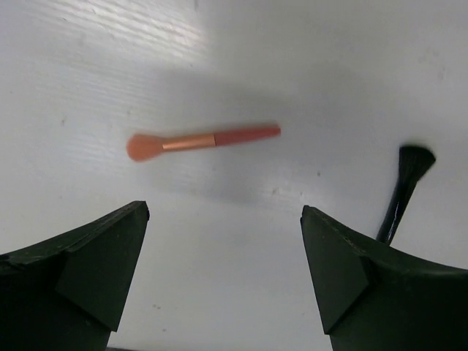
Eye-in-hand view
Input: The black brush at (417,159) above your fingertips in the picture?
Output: yes
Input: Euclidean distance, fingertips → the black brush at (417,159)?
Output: 179 mm
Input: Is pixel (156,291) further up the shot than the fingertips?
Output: no
